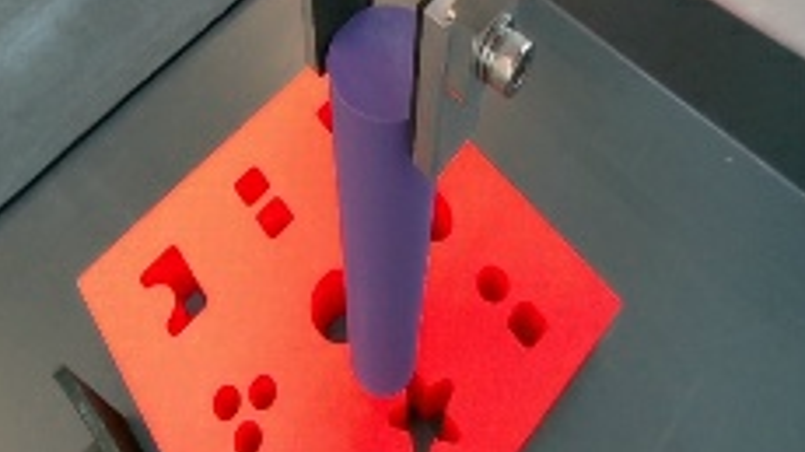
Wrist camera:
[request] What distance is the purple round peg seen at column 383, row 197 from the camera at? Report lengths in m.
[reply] Roughly 0.158 m.
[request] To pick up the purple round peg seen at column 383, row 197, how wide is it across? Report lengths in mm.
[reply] 28 mm wide.
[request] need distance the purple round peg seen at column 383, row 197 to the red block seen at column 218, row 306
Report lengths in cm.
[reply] They're about 19.1 cm apart.
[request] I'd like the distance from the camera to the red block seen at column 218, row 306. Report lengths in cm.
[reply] Roughly 32.1 cm from the viewpoint.
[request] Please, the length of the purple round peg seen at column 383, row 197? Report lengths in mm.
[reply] Roughly 137 mm.
